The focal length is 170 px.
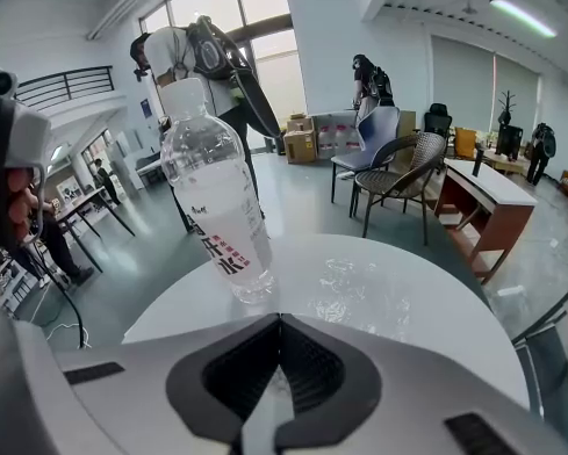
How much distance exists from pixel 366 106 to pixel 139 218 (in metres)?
3.78

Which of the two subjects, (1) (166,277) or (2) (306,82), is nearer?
(1) (166,277)

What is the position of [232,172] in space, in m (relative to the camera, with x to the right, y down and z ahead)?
(-0.036, -0.039, 0.117)

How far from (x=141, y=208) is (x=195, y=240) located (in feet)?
7.01

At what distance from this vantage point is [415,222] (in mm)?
1253

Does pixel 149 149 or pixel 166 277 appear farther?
pixel 149 149

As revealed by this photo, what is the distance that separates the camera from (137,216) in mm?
2416

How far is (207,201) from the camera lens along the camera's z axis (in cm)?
11.5

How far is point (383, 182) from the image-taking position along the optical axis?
104.7cm

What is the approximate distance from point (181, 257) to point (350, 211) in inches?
60.40

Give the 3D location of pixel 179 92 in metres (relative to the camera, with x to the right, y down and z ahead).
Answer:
(-0.066, -0.086, 0.086)

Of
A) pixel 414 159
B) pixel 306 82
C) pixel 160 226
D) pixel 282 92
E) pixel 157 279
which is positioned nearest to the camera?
pixel 414 159

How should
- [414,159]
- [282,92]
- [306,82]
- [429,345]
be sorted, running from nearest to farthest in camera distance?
1. [429,345]
2. [414,159]
3. [306,82]
4. [282,92]

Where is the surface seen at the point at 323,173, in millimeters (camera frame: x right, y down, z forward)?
(575, -789, 2470)

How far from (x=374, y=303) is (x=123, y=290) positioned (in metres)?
1.86

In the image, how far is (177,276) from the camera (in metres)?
1.24

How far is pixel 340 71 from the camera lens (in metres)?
2.48

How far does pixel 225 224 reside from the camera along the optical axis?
130 mm

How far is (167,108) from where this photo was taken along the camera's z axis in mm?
90

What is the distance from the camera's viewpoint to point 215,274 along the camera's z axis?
26.3cm

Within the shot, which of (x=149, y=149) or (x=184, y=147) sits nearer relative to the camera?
(x=184, y=147)

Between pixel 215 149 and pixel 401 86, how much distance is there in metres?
4.07

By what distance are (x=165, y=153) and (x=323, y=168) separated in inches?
108.90
